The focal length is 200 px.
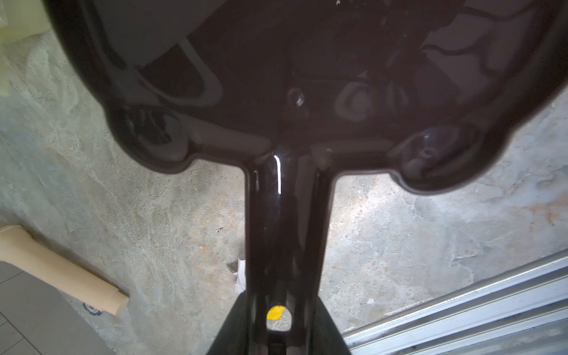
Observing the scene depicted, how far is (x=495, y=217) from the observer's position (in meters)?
0.173

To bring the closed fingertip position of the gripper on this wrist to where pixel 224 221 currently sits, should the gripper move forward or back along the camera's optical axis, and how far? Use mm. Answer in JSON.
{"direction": "forward", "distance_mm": 140}

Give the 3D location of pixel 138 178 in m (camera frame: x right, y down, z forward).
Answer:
(-0.169, -0.013, 0.245)

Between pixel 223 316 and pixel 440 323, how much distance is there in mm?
259

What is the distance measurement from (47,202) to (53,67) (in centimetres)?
18.4

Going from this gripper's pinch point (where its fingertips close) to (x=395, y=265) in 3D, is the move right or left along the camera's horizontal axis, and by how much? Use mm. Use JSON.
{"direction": "right", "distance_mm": 125}

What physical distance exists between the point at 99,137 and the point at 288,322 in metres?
0.295

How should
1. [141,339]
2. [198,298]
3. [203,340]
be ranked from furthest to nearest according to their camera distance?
[141,339]
[203,340]
[198,298]

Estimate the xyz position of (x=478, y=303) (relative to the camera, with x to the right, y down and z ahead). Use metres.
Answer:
(0.202, 0.105, 0.195)

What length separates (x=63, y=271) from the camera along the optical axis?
0.295m

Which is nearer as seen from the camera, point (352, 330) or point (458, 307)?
point (458, 307)

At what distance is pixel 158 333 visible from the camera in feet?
1.061

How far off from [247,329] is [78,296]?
375mm

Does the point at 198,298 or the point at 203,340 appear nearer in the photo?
the point at 198,298

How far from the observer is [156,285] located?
0.292 meters

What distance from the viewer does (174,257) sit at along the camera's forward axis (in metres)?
0.268

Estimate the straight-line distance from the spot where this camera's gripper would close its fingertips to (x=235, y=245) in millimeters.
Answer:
155

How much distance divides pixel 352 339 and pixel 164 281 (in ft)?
0.859

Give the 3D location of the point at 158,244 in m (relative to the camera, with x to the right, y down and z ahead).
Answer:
(-0.158, 0.069, 0.268)

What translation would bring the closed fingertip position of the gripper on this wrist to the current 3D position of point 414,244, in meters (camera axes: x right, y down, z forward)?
(0.138, 0.000, 0.100)

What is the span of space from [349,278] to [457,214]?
11.6cm

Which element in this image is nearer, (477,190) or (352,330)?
(477,190)

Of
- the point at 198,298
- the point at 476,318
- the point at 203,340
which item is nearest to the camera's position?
the point at 476,318

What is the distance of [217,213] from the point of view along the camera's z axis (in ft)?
0.767

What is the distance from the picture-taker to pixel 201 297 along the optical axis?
0.278m

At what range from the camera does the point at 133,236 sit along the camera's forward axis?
27.4 centimetres

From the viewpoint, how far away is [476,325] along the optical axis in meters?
0.201
